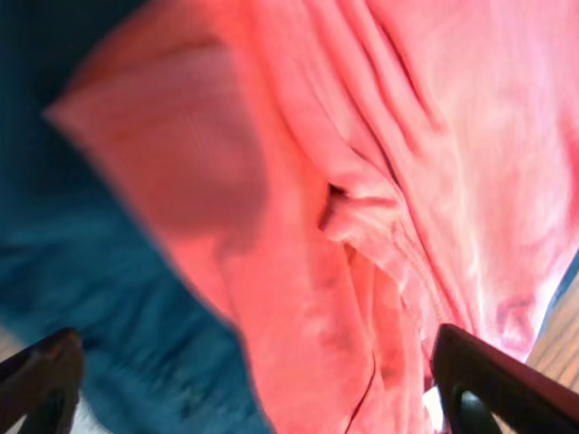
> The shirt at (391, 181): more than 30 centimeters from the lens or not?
no
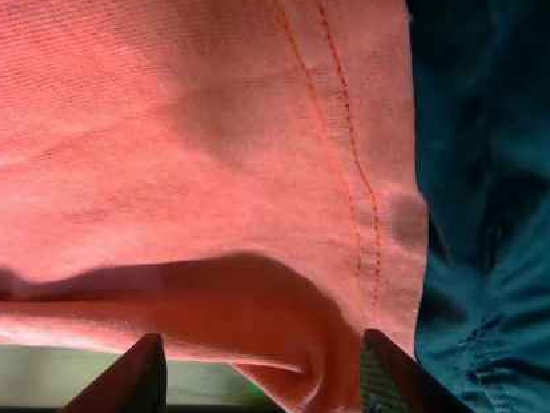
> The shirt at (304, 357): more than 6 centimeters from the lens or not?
yes
